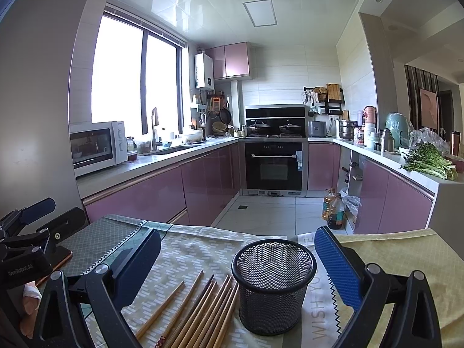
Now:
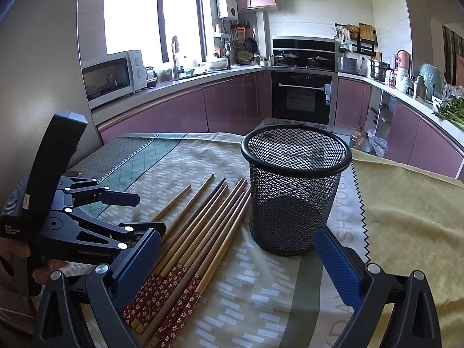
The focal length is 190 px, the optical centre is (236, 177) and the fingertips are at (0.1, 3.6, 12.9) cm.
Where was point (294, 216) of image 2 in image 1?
[276, 304]
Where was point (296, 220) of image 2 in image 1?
[278, 308]
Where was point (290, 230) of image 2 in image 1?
[273, 316]
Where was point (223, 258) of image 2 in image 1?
[222, 342]
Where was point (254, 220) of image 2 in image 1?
[243, 313]
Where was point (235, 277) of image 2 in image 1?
out of view
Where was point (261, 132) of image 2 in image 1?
[245, 251]
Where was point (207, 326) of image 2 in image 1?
out of view
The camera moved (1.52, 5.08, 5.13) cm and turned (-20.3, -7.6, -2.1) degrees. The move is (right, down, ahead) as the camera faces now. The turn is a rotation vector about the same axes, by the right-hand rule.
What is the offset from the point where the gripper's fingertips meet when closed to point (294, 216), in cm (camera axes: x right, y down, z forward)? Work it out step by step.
Same point in image 1: (276, 304)
Lens distortion: too large to triangulate
Estimated depth ≈ 13.7 cm
Right of the camera ≈ 4.5 cm
Down from the camera ≈ 3.0 cm
From the fingertips = (right, down, depth) - fingertips = (4.5, 3.0, 13.7) - (0.1, 3.6, 12.9) = (4.4, -0.6, 0.8) cm
Between the fingers? maybe
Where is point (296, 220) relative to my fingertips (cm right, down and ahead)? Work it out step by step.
Same point in image 1: (278, 308)
Lens distortion: too large to triangulate
Estimated depth ≈ 13.9 cm
Right of the camera ≈ 4.7 cm
Down from the camera ≈ 3.3 cm
From the fingertips = (right, down, depth) - fingertips = (4.7, 3.3, 13.9) - (0.1, 3.6, 12.9) = (4.6, -0.3, 1.0) cm
Between the fingers? maybe
